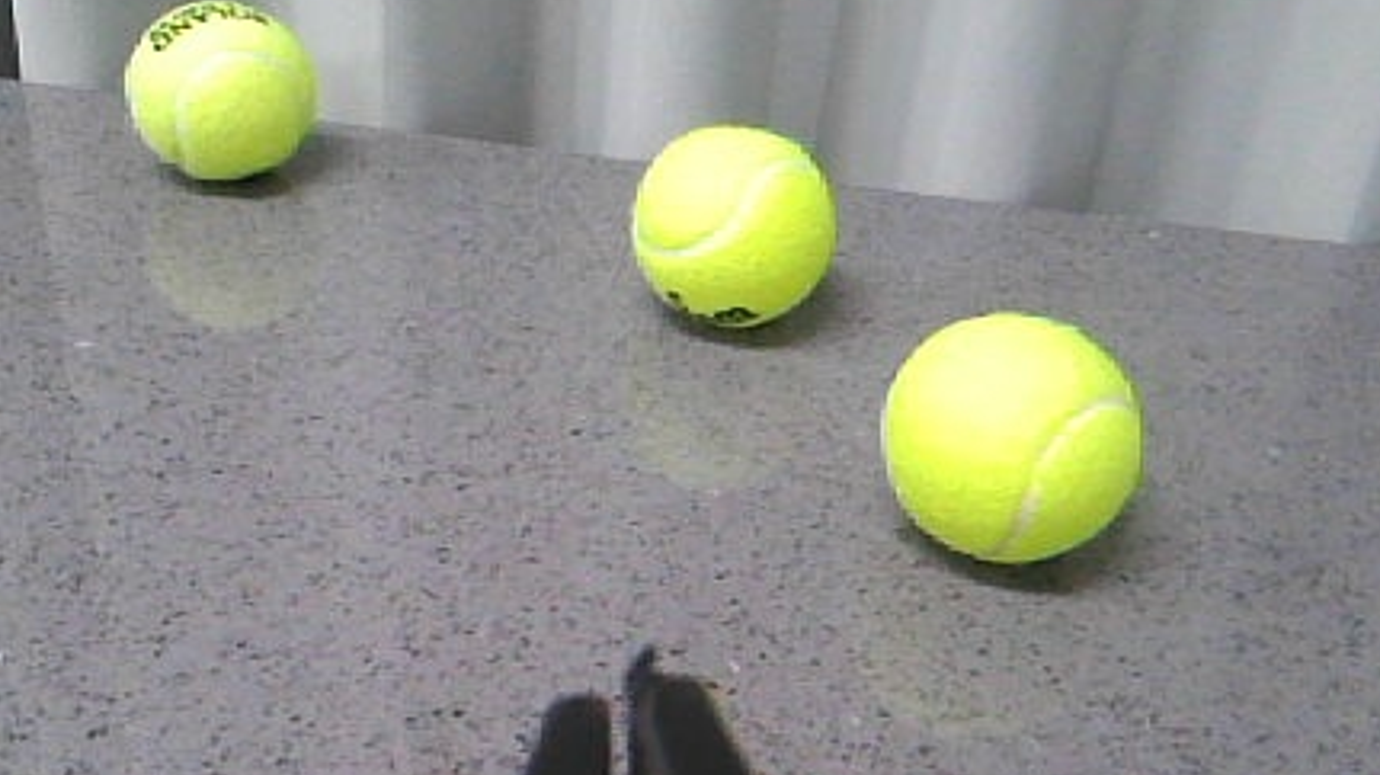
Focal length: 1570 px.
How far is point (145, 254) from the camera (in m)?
0.553
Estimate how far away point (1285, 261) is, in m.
0.607
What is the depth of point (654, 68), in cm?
63.9
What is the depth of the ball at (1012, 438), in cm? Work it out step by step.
Actual size ≈ 6.5 cm
Edge pixels: (882, 438), (1141, 438)
Size in pixels = 1141 − 882 = 259 px
Distance from the camera = focal length × actual size ÷ size in pixels = 1570 × 6.5 ÷ 259 = 39.4 cm
